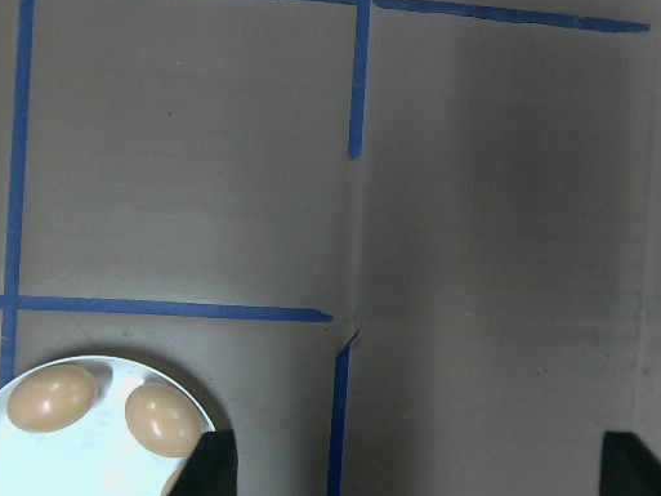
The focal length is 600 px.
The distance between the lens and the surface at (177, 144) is 43.6 cm.
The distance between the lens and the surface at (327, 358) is 44.2 cm.
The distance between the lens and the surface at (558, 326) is 45.0 cm.
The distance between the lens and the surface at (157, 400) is 40.7 cm.
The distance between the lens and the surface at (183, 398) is 41.3 cm.
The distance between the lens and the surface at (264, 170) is 43.9 cm.
